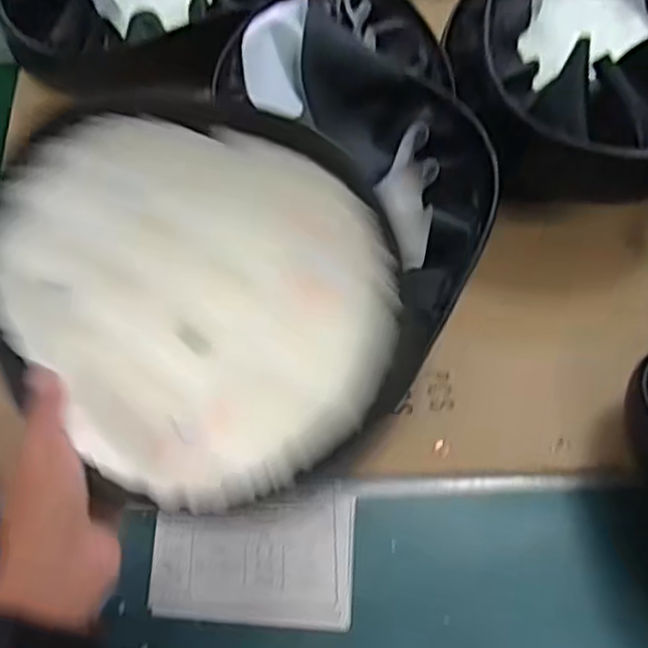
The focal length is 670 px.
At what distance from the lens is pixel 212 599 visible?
1.534ft

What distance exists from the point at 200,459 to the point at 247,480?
0.03 metres

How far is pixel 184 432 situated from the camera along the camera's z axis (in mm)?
359

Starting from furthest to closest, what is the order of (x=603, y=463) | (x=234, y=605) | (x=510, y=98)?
(x=510, y=98) > (x=603, y=463) > (x=234, y=605)

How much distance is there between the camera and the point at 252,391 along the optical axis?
364 millimetres

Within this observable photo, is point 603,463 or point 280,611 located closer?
point 280,611

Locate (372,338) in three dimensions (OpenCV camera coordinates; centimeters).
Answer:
(2.4, 1.0, 35.8)

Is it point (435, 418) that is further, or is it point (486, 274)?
point (486, 274)

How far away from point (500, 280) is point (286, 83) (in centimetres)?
25.0

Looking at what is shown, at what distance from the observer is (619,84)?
58.4 centimetres

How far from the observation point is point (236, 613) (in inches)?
18.28

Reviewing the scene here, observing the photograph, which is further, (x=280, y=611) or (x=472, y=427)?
(x=472, y=427)

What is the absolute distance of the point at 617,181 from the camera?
635mm

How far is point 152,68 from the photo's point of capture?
702mm

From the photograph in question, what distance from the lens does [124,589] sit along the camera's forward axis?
1.521 feet

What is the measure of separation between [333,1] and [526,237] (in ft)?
0.98

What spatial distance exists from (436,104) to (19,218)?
12.99 inches

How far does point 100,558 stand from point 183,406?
0.09 meters

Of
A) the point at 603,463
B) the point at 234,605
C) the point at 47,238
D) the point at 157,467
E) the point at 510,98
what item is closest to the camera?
the point at 157,467

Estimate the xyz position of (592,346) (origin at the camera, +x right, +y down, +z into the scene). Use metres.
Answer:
(0.226, 0.025, 0.591)

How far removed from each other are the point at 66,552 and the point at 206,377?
12.0cm

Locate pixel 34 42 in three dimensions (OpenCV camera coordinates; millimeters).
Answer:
(-284, -265, 691)

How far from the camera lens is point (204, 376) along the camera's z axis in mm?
371
